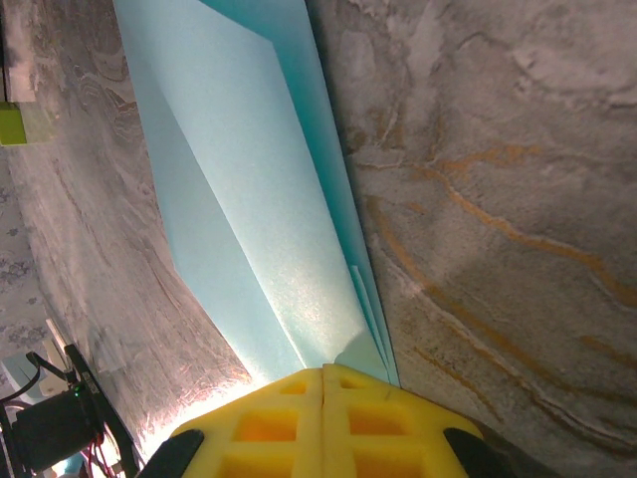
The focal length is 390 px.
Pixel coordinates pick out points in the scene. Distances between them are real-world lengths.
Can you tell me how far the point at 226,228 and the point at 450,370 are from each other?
71mm

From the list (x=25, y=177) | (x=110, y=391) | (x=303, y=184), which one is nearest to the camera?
(x=303, y=184)

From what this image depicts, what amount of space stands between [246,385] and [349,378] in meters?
0.062

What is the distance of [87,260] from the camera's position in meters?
0.283

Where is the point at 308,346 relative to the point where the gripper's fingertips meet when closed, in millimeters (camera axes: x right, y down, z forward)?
(-4, -9, 3)

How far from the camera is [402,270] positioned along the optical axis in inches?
2.81

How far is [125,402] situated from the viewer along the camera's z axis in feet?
0.995

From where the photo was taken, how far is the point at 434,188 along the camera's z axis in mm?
63

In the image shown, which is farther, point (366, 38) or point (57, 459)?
point (57, 459)

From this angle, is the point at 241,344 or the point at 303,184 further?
the point at 241,344

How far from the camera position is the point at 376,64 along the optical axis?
6.5cm

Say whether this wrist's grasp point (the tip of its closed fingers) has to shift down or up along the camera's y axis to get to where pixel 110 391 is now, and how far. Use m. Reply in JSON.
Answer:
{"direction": "down", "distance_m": 0.101}

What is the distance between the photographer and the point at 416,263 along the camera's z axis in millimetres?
69

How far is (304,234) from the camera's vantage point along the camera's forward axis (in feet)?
0.278

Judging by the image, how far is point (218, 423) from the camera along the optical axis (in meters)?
0.066

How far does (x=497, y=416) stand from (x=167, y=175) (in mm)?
120

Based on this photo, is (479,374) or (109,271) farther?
(109,271)

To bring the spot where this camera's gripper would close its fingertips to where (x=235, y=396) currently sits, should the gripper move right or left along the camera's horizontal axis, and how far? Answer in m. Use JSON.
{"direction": "left", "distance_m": 0.032}

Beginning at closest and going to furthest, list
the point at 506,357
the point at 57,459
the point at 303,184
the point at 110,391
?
the point at 506,357 < the point at 303,184 < the point at 110,391 < the point at 57,459

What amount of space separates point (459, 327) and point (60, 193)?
0.329 metres

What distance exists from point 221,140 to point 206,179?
0.017 meters

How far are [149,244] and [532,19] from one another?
163mm

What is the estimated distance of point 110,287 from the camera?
0.810ft

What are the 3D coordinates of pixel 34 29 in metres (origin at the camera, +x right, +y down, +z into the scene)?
(-0.174, -0.128, 0.234)

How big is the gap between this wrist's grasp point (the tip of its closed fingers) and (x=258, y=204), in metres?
0.047

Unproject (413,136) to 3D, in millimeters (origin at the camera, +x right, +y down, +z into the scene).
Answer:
(15, -17, 63)

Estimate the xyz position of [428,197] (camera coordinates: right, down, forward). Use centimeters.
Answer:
(1.8, -0.7, 6.4)
